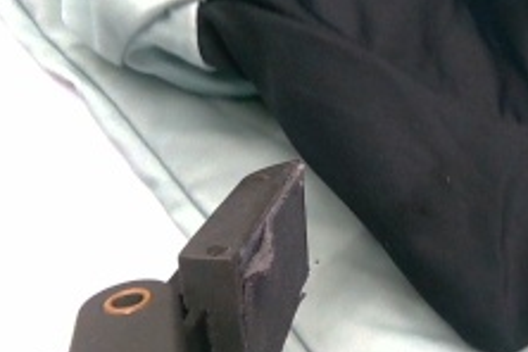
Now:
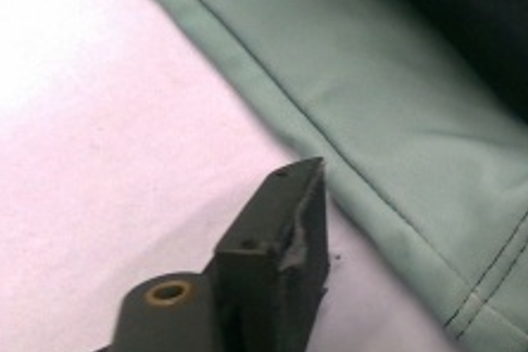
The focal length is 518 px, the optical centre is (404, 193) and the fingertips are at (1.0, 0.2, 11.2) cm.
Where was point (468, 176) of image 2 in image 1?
out of view
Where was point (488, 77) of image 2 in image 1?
[427, 297]
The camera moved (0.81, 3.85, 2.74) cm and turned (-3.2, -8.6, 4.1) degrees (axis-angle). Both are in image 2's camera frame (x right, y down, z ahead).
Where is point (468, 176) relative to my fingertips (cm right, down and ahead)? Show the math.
In image 1: out of view, so can't triangulate
Depth by eye ≈ 9.9 cm
Right of the camera = (x - centre x) · depth / focal length = (468 - 404) · 9.9 / 518 = 1.2 cm
Down from the camera = (y - centre y) · depth / focal length = (176 - 193) · 9.9 / 518 = -0.3 cm
From the fingertips = (right, down, depth) - fingertips = (1.2, -0.3, 9.9) - (1.0, 0.2, 11.2) = (0.2, -0.5, -1.3) cm
Between the fingers? yes
